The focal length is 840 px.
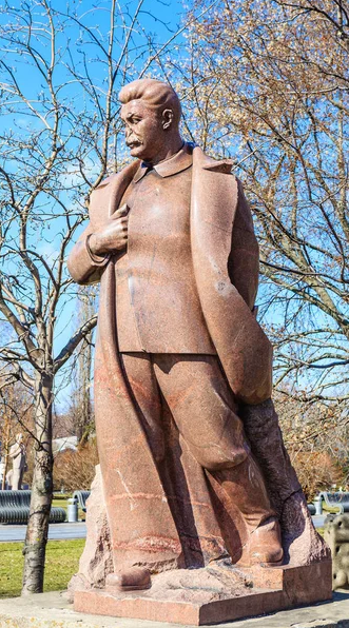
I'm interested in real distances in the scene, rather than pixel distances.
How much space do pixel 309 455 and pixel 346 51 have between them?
18.7 feet

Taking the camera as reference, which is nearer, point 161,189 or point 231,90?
point 161,189

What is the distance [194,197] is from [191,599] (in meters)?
1.84

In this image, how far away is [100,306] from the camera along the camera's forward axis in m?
4.16

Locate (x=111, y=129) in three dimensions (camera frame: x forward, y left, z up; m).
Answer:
(9.10, 0.69, 2.01)

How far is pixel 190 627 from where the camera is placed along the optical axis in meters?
3.31

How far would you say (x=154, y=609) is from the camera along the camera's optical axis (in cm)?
346

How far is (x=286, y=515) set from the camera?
4.17 metres

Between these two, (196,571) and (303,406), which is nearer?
(196,571)

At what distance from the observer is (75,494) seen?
69.4 ft

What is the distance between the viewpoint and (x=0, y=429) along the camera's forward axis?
3293 cm

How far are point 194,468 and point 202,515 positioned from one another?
23 centimetres

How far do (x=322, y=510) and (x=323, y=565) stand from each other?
22585 millimetres

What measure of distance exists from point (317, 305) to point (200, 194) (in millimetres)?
9446

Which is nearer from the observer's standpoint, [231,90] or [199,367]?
[199,367]

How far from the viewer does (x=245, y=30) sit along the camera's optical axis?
474 inches

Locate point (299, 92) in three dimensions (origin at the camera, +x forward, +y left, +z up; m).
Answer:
(11.34, -1.70, 3.00)

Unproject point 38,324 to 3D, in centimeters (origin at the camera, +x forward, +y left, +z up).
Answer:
(869, 141, -10)

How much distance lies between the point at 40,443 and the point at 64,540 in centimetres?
837

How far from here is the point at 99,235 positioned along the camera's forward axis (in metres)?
4.18

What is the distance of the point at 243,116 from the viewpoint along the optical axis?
1186 centimetres
